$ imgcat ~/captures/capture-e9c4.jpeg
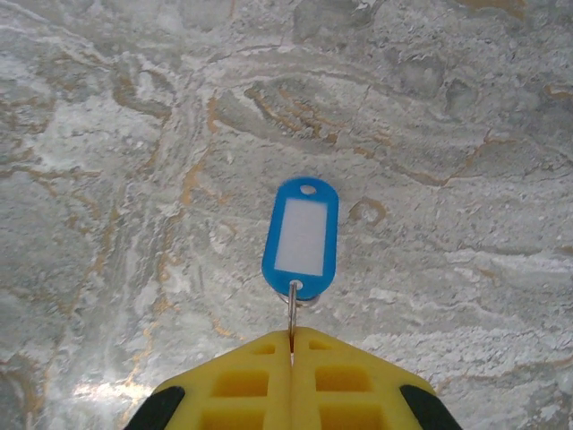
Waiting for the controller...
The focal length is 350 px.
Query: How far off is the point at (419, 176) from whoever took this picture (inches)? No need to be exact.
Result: Approx. 6 inches
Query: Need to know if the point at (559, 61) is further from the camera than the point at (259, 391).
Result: Yes
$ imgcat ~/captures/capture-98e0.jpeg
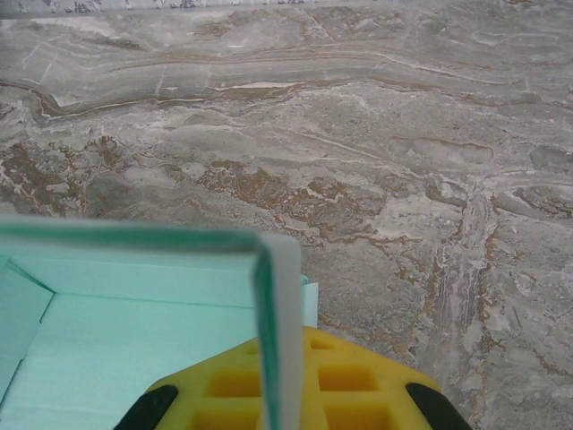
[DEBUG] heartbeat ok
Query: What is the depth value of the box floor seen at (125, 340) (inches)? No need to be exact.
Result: Approx. 7 inches
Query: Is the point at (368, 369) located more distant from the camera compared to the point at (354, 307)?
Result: No
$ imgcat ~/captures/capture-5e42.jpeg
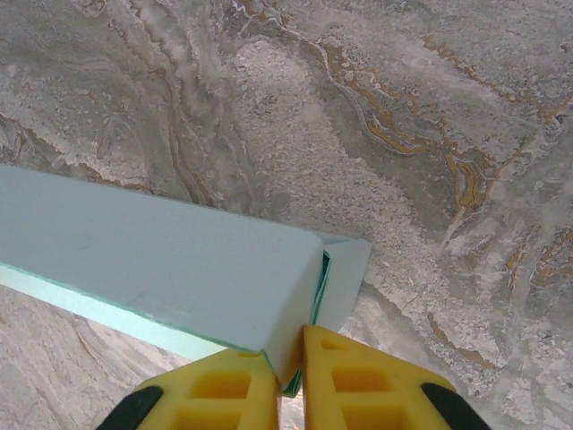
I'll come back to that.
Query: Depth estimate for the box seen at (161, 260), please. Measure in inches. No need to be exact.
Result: Approx. 4 inches
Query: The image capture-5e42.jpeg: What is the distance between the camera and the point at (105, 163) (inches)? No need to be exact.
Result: Approx. 10 inches
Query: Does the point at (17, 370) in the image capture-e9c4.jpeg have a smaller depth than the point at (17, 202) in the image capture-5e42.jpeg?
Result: No
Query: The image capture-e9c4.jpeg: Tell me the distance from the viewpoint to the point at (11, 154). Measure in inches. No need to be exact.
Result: Approx. 6 inches
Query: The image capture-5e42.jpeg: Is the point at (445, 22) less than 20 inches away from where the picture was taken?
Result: Yes
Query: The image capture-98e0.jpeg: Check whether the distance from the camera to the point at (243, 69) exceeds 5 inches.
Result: Yes
